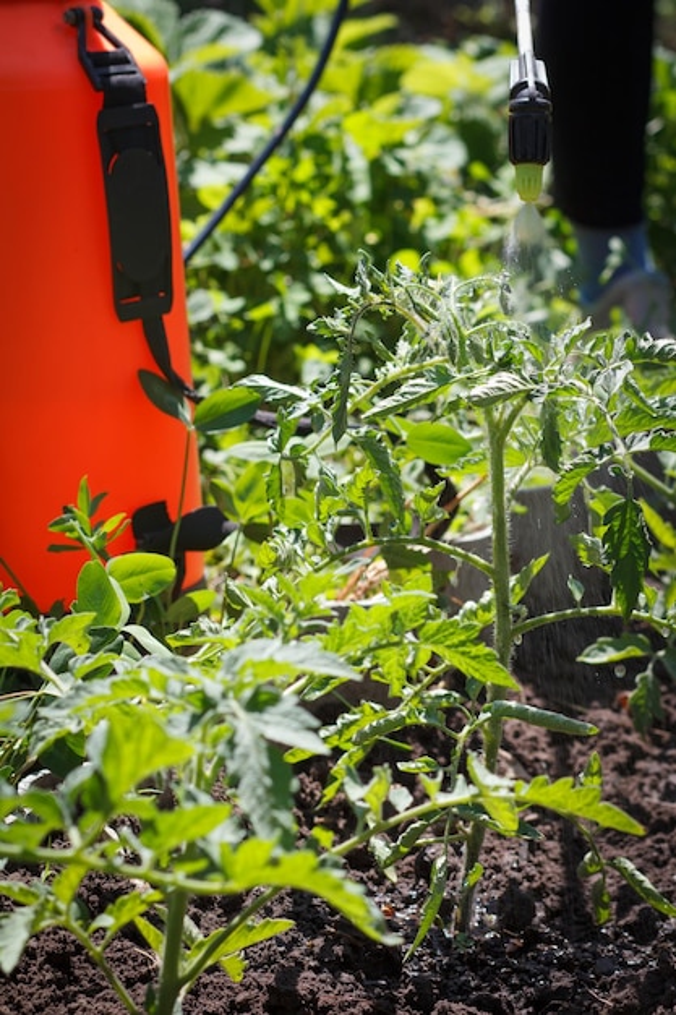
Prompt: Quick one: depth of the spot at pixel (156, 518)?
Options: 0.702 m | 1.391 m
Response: 1.391 m

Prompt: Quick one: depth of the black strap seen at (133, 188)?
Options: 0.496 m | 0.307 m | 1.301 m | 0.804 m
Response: 1.301 m

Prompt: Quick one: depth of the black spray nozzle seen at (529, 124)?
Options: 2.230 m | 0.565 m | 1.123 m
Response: 1.123 m

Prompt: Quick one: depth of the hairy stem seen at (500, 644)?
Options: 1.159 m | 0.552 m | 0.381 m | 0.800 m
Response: 1.159 m

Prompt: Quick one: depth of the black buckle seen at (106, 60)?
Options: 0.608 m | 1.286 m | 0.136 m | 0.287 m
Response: 1.286 m

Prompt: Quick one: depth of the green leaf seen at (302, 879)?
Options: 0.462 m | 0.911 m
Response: 0.911 m

